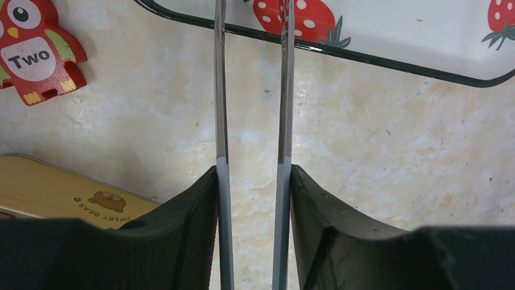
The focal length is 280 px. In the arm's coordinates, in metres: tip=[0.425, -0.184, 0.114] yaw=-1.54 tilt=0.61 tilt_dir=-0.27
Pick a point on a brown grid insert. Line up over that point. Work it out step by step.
Brown grid insert: at (49, 190)
Going straight down, the gripper lands at: (233, 128)
Gap right in the picture ≈ -0.134 m
Gap up in the picture ≈ -0.030 m
Picture right, in the arm's axes = (cos(yaw), sin(yaw)) = (cos(-1.54), sin(-1.54)) = (0.031, -1.000)
Picture up, in the arm's axes = (-sin(yaw), cos(yaw)) = (1.000, 0.031)
Move = gap right × picture right + gap up × picture up = -0.134 × (0.031, -1.000) + (-0.030) × (1.000, 0.031) = (-0.034, 0.133) m
Target = tip + move = (0.425, -0.184) + (-0.034, 0.133) = (0.391, -0.051) m
Length of the move = √((-0.034)² + 0.133²) = 0.137 m
Lined up to begin with (within 0.02 m)? 0.137 ≥ 0.02, so no
